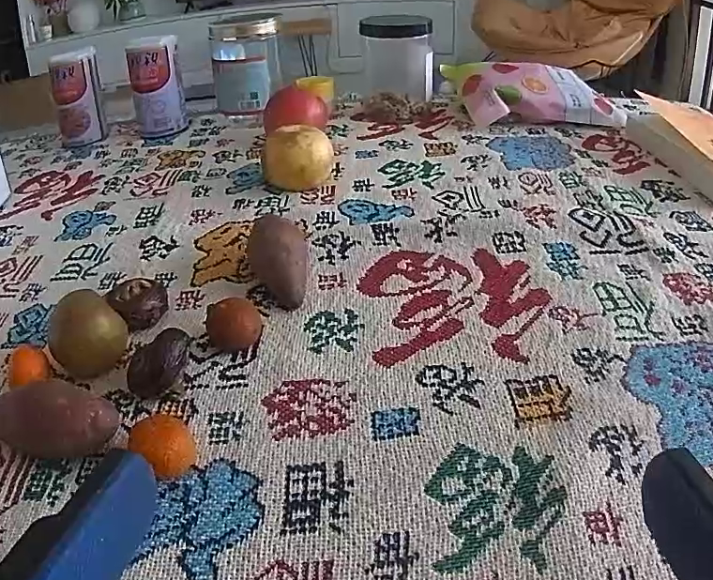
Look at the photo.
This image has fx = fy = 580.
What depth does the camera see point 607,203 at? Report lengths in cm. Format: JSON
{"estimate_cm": 46.1}

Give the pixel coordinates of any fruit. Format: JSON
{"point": [48, 416]}

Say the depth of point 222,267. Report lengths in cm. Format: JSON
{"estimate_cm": 40.9}

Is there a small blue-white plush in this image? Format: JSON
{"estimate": false}

